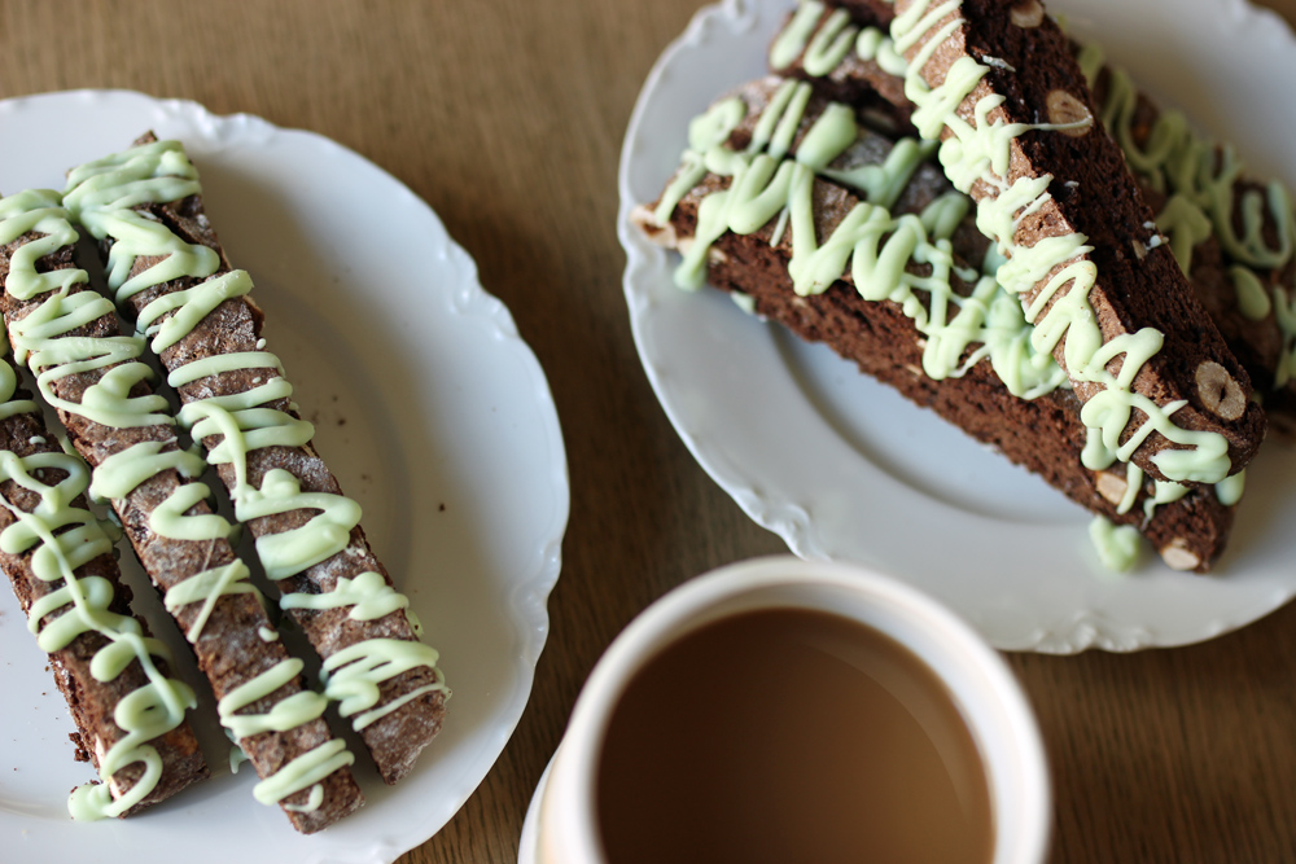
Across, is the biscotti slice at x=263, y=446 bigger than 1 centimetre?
yes
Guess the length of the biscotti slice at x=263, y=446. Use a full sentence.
At full length, the biscotti slice at x=263, y=446 measures close to 145 millimetres.
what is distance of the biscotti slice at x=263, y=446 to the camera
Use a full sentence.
The distance between the lens and the biscotti slice at x=263, y=446 is 239 millimetres.
